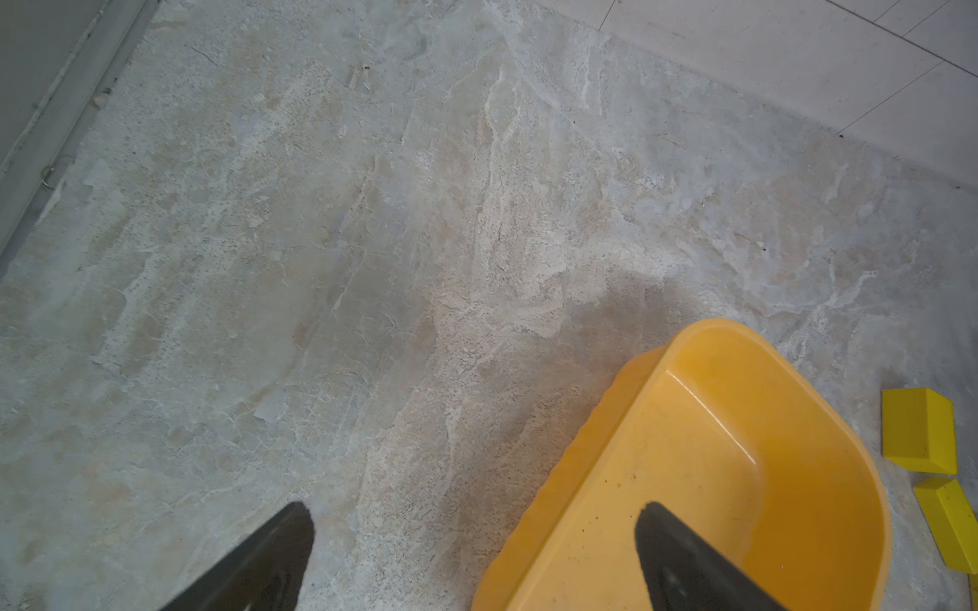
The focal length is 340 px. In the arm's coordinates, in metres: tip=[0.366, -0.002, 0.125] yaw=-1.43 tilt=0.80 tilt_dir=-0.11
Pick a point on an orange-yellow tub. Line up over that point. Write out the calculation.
Orange-yellow tub: pixel (711, 434)
Going straight down, the gripper lands at: (427, 470)
Offset right in the picture: about 0.204 m
Offset up in the picture: about 0.019 m
Picture right, in the arm's axes = (cos(yaw), sin(yaw)) = (cos(-1.43), sin(-1.43)) = (0.140, -0.990)
Picture up, in the arm's axes = (-sin(yaw), cos(yaw)) = (0.990, 0.140)
Move = offset right * picture right + offset up * picture up = 0.204 * (0.140, -0.990) + 0.019 * (0.990, 0.140) = (0.047, -0.199) m
Target = tip + move = (0.366, -0.002) + (0.047, -0.199) = (0.413, -0.201) m
Length of the move = sqrt(0.047^2 + (-0.199)^2) = 0.204 m
Lined up already (within 0.02 m)? 0.204 >= 0.02, so no
